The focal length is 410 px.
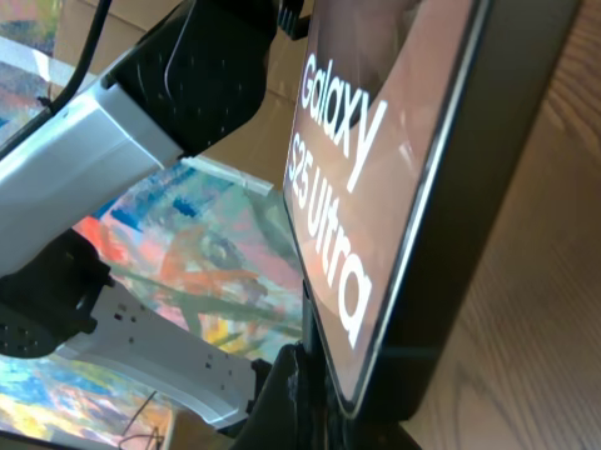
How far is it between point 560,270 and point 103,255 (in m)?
1.085

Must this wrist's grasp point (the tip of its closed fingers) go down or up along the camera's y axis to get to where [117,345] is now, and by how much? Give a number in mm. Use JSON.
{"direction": "down", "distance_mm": 64}

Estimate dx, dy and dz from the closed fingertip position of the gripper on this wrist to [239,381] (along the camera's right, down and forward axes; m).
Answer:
(-0.063, 0.127, 0.324)

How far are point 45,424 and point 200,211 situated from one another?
3.993ft

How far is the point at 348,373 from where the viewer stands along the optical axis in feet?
0.219

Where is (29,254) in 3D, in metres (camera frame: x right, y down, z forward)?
(-0.168, 0.018, 0.252)

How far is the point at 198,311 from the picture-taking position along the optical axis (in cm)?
123.9

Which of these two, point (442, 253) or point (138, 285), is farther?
point (138, 285)

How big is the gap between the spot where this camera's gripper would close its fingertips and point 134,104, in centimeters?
14.0

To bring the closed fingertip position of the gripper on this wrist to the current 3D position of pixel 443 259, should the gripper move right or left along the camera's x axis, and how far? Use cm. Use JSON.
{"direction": "right", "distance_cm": 1.8}

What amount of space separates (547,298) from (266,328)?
3.385 feet

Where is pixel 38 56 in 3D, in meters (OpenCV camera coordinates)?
(-0.517, -0.333, 0.798)

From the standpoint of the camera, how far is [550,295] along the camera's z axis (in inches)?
13.06

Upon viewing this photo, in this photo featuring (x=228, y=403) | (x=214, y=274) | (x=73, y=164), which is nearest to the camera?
(x=73, y=164)

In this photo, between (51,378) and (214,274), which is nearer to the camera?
(214,274)

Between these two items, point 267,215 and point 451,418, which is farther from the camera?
point 267,215

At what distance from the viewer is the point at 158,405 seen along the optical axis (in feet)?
4.999

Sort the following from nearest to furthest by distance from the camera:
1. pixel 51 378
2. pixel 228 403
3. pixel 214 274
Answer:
pixel 228 403, pixel 214 274, pixel 51 378

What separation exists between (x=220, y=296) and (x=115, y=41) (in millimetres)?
720

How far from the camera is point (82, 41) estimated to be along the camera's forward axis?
2.509ft

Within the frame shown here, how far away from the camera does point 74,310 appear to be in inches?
12.02

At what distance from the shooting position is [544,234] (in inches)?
14.12

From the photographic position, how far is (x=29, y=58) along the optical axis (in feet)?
2.626

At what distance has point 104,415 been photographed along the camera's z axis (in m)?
1.537

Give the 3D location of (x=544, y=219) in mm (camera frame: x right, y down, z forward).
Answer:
(221, -5, 364)

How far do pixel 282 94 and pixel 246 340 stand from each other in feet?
2.646

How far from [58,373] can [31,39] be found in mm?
1105
